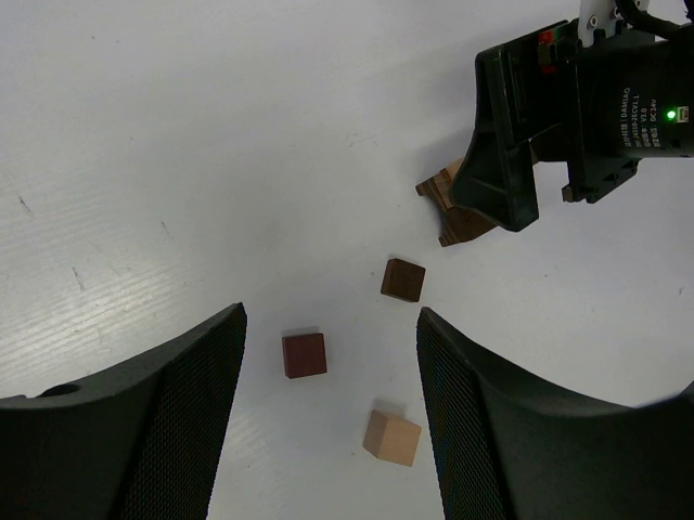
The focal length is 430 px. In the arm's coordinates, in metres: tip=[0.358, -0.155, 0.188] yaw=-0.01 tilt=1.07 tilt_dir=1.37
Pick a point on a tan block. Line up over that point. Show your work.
Tan block: pixel (390, 437)
Spot straight below the gripper: (261, 322)
Gap right in the picture ≈ 0.094 m
Gap up in the picture ≈ -0.082 m
Picture right, in the arm's axes = (cos(yaw), sin(yaw)) = (cos(-0.01), sin(-0.01)) = (1.000, -0.010)
Picture up, in the arm's axes = (-sin(yaw), cos(yaw)) = (0.010, 1.000)
Move = gap right * picture right + gap up * picture up = 0.094 * (1.000, -0.010) + (-0.082) * (0.010, 1.000) = (0.093, -0.083) m
Target = tip + move = (0.358, -0.155) + (0.093, -0.083) = (0.451, -0.238) m
Distance to move = sqrt(0.093^2 + (-0.083)^2) = 0.125 m
Lined up already (within 0.02 m)? 0.125 >= 0.02, so no
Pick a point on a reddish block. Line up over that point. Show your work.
Reddish block: pixel (305, 353)
Spot straight below the gripper: (261, 322)
Gap right in the picture ≈ 0.031 m
Gap up in the picture ≈ -0.023 m
Picture right, in the arm's axes = (cos(yaw), sin(yaw)) = (cos(-0.01), sin(-0.01)) = (1.000, -0.010)
Picture up, in the arm's axes = (-sin(yaw), cos(yaw)) = (0.010, 1.000)
Move = gap right * picture right + gap up * picture up = 0.031 * (1.000, -0.010) + (-0.023) * (0.010, 1.000) = (0.031, -0.023) m
Target = tip + move = (0.358, -0.155) + (0.031, -0.023) = (0.389, -0.178) m
Distance to move = sqrt(0.031^2 + (-0.023)^2) = 0.039 m
Lined up already (within 0.02 m)? 0.039 >= 0.02, so no
